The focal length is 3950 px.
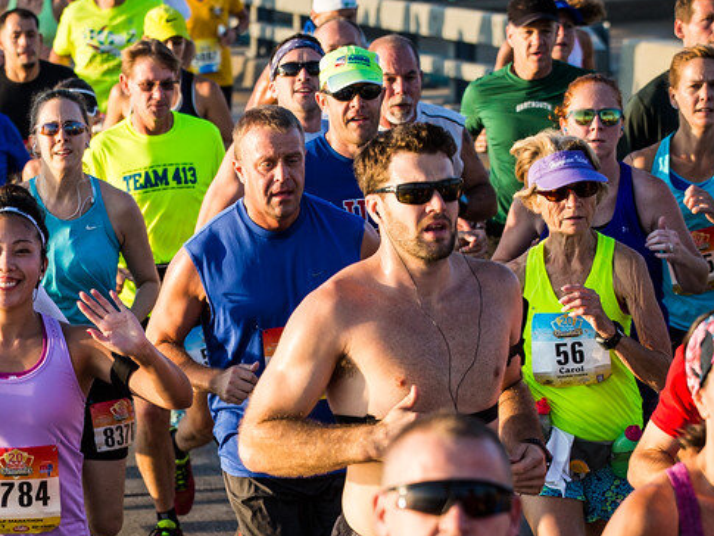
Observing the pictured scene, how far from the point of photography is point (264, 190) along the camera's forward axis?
41.4 ft

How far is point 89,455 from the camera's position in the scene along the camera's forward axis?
1269cm

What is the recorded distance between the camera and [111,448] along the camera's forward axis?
1321 centimetres

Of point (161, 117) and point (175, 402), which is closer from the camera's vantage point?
point (175, 402)

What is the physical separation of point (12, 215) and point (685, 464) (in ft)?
10.3

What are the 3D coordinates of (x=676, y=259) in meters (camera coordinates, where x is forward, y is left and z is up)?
(13.74, -1.11, 0.03)

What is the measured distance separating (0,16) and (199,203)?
13.2 meters

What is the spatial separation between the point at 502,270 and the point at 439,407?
73cm

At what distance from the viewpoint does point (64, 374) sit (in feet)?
35.0

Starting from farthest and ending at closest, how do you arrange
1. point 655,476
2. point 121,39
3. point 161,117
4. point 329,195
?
point 121,39 > point 161,117 > point 329,195 > point 655,476

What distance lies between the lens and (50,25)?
31.3 metres

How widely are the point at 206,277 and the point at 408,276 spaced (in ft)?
8.02

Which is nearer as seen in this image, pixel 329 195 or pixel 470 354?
pixel 470 354

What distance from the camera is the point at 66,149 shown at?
15648 mm

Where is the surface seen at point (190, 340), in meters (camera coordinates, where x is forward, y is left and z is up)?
(14.50, 0.61, -0.27)

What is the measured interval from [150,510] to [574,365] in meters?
4.80

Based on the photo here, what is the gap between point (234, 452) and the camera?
12649 millimetres

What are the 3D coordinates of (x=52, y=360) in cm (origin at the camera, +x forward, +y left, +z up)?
(1068, 82, -25)

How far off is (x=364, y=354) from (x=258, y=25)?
1079 inches

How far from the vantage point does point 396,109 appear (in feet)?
54.6

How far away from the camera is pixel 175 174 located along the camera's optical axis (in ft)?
57.0

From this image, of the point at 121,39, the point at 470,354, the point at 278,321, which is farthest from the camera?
the point at 121,39

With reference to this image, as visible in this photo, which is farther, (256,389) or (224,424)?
(224,424)
